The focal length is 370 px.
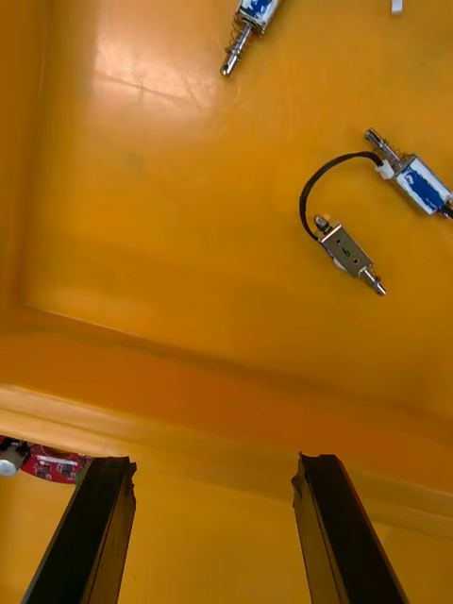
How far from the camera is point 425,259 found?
0.210 meters

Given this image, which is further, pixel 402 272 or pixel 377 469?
pixel 402 272

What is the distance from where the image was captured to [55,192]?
202mm

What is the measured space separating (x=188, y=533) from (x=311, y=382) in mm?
161

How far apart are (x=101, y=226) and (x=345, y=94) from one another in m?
0.145

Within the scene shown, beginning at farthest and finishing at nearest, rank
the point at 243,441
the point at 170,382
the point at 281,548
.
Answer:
the point at 281,548
the point at 170,382
the point at 243,441

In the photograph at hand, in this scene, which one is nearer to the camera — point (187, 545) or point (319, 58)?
point (319, 58)

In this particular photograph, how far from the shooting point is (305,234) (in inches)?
8.16

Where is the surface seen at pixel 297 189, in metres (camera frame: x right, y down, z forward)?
(0.043, -0.056, 0.199)

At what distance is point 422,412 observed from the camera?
245 millimetres

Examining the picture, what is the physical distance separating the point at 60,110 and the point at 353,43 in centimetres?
14.8

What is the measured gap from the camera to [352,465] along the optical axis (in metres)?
0.182

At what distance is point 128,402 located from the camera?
0.179 metres

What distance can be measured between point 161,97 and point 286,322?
141 mm

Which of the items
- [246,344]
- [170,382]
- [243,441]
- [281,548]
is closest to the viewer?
[243,441]

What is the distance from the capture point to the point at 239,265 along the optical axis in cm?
21.4

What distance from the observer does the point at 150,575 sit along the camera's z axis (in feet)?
0.995

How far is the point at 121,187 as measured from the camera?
0.658 feet

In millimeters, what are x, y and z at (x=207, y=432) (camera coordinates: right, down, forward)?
(-5, 67, 176)

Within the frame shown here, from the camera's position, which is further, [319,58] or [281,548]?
[281,548]

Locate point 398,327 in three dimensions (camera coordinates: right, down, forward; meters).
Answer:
(0.110, 0.021, 0.225)

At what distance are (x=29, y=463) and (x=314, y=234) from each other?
0.807ft

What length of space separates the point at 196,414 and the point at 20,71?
185 millimetres
